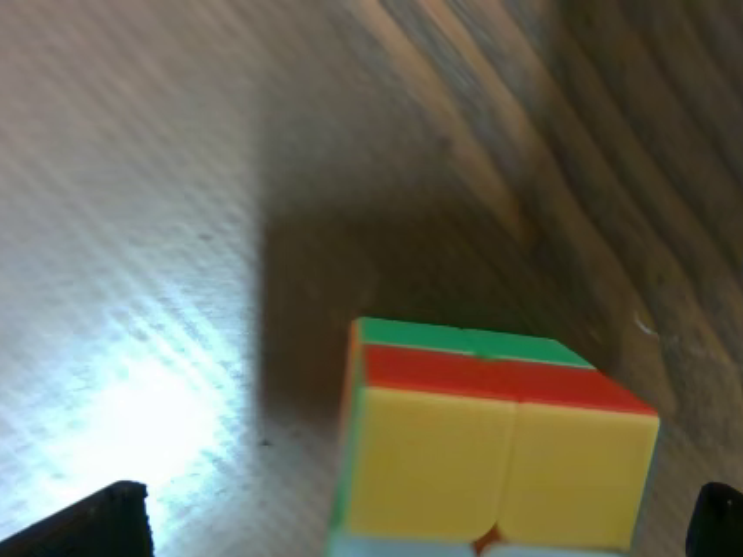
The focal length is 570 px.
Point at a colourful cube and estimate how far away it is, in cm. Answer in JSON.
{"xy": [502, 441], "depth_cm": 8.7}
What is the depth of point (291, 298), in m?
0.132
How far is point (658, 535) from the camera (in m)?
0.153
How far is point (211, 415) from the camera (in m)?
0.136
